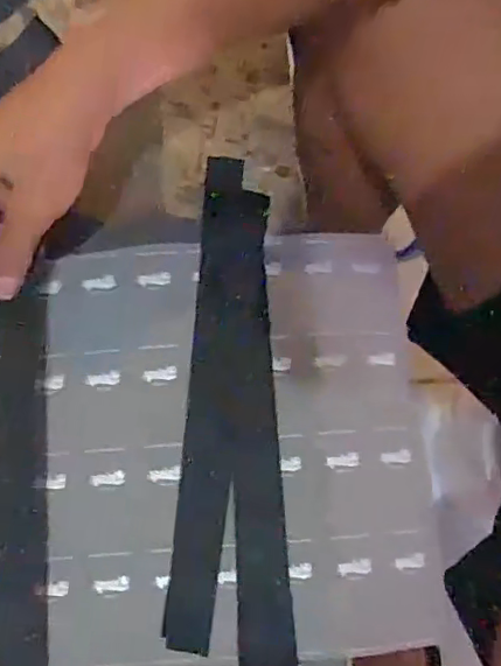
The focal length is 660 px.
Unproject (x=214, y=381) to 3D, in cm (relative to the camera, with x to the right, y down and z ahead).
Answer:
(-2.3, 3.1, 41.5)

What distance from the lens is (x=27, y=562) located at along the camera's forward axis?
38.5cm

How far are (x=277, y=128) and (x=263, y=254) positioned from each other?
0.092 metres

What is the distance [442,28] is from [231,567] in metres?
0.361

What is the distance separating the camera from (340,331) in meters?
0.428

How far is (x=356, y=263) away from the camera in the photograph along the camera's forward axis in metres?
0.445

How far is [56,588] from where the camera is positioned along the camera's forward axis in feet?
1.257

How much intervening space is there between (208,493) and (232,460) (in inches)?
1.00

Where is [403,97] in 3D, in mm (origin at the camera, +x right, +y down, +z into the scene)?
(108, -168, 481)

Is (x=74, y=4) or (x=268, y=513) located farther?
(x=74, y=4)

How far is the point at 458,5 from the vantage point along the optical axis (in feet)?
1.365

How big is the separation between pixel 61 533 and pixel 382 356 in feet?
0.752

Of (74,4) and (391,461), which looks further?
(74,4)

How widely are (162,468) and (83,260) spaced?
0.144 meters

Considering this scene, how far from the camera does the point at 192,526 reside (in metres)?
0.394

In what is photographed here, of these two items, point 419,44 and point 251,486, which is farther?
point 419,44

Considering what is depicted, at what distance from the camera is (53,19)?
46.1 centimetres

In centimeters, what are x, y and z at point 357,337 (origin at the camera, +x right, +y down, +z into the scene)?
(6.9, 0.3, 43.0)

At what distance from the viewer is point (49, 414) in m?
0.407

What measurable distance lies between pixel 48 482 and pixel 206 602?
119 millimetres

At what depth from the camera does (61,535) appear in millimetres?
390
